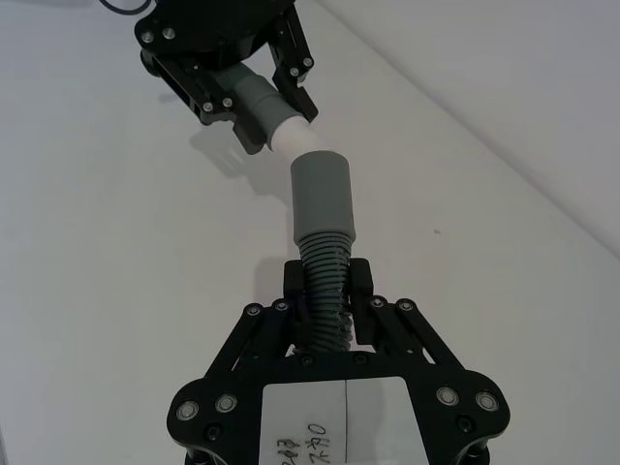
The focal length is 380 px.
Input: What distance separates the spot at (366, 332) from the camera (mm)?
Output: 150 millimetres
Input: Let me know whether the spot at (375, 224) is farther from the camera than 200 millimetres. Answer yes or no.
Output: yes
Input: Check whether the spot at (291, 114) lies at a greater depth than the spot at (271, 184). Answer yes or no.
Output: no
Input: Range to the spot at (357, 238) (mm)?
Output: 287 millimetres
